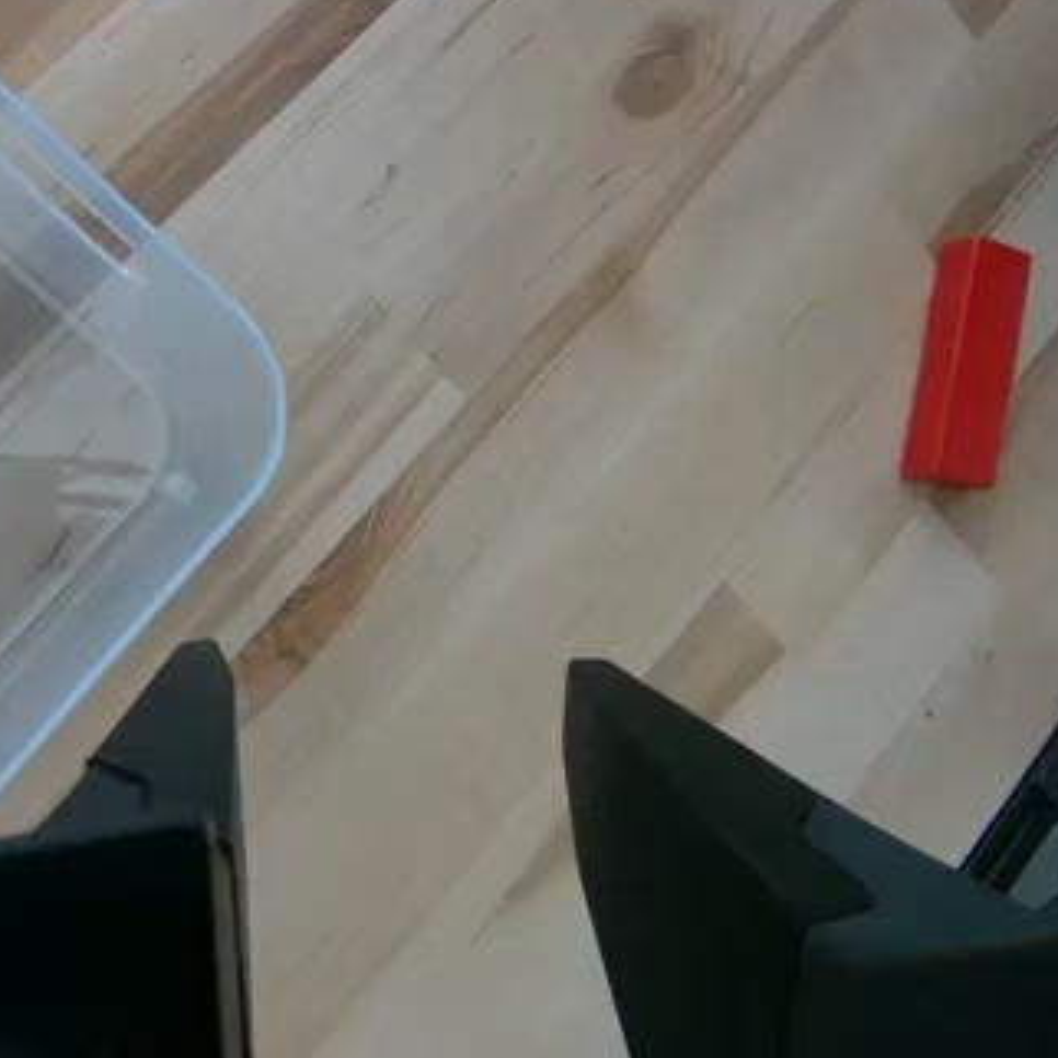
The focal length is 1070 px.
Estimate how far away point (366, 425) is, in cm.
27.7
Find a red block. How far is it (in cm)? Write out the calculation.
Location: (987, 271)
Opposite edges: (947, 486), (988, 239)
Span in pixels = sqrt((988 - 947)^2 + (486 - 239)^2) = 250 px
Real span: about 7.5 cm
Depth = focal length * real span / span in pixels = 1070 * 7.5 / 250 = 32.1 cm
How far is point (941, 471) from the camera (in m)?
0.319
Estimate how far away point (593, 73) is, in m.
0.294
